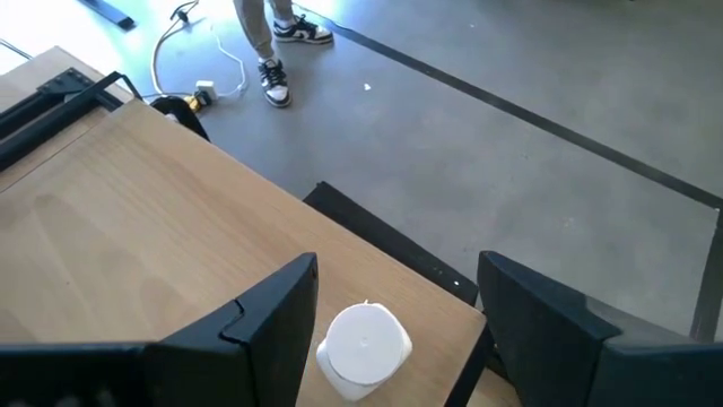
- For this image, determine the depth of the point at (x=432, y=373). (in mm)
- 253 millimeters
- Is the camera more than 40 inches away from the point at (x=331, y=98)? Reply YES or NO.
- YES
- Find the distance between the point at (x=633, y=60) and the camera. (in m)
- 1.881 meters
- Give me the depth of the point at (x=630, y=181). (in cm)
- 150.5 centimeters
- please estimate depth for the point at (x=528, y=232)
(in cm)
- 136.9 centimeters
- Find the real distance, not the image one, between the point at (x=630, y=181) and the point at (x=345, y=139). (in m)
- 1.203 meters
